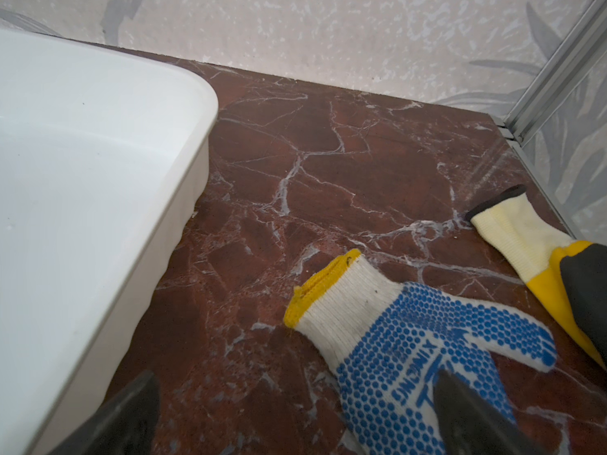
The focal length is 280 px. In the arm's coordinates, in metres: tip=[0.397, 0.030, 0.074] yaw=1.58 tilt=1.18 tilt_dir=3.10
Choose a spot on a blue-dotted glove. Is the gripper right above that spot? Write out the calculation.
Blue-dotted glove: pixel (387, 331)
Spot straight below the gripper: (280, 416)
Offset right in the picture ≈ 0.062 m
Offset up in the picture ≈ 0.041 m
Picture right, in the arm's axes = (cos(yaw), sin(yaw)) = (cos(1.58), sin(1.58)) = (-0.009, 1.000)
Picture up, in the arm's axes = (-sin(yaw), cos(yaw)) = (-1.000, -0.009)
Move = offset right · picture right + offset up · picture up = 0.062 · (-0.009, 1.000) + 0.041 · (-1.000, -0.009) = (-0.042, 0.062) m
Target = tip + move = (0.397, 0.030) + (-0.042, 0.062) = (0.355, 0.092) m
Length of the move = √((-0.042)² + 0.062²) = 0.075 m
Lined up (within 0.02 m)? 0.075 ≥ 0.02, so no
